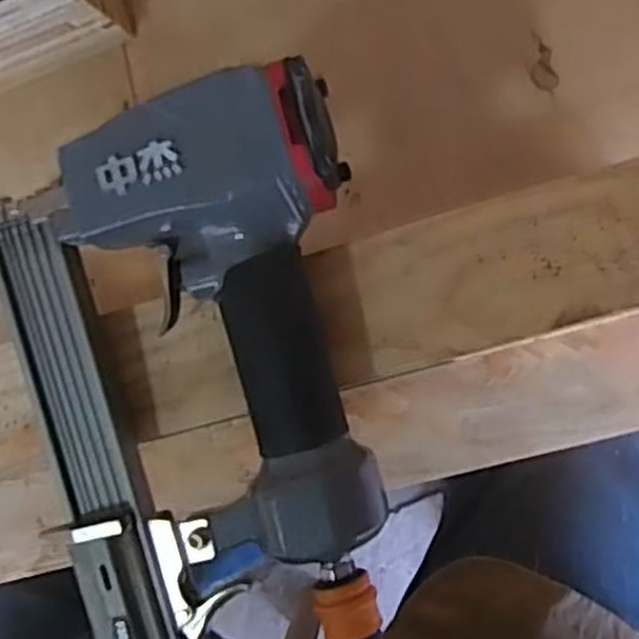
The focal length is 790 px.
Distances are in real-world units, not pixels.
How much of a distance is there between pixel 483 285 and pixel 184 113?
0.139 meters

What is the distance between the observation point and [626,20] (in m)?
0.432

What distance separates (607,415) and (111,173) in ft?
0.925

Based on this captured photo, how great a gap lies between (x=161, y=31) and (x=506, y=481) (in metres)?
0.369

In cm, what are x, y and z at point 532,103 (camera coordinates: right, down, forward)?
(12.2, -12.2, 44.4)

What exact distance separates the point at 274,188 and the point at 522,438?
0.214m

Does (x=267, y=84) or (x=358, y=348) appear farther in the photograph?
(x=358, y=348)

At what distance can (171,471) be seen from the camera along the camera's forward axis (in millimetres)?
455

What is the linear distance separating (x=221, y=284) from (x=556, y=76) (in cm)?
24.3

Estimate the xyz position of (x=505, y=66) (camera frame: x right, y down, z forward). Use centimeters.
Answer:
(10.7, -14.4, 44.7)

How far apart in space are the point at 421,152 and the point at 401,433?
162 millimetres

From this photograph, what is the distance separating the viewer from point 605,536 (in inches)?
19.60

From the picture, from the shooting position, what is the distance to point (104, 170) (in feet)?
1.020

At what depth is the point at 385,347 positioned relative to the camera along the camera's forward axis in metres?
0.341

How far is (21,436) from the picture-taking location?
0.375 meters

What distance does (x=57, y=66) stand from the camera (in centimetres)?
49.1

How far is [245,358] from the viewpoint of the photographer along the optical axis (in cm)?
32.6

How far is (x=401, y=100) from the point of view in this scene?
1.495 feet

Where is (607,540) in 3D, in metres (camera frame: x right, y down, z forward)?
(0.187, 0.143, 0.497)
